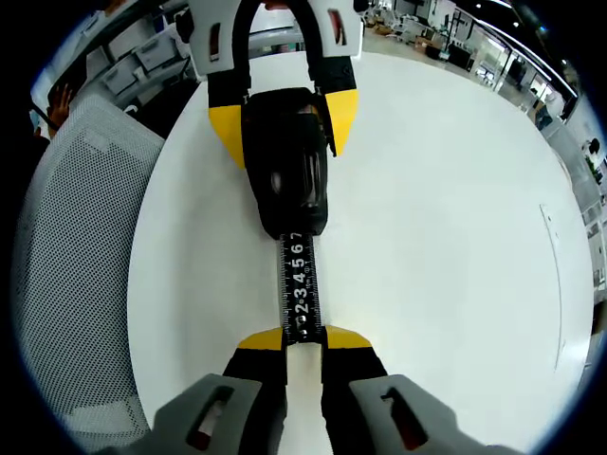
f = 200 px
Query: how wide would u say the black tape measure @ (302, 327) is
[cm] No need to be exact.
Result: 2 cm.
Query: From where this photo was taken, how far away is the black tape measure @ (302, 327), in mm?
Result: 113 mm.
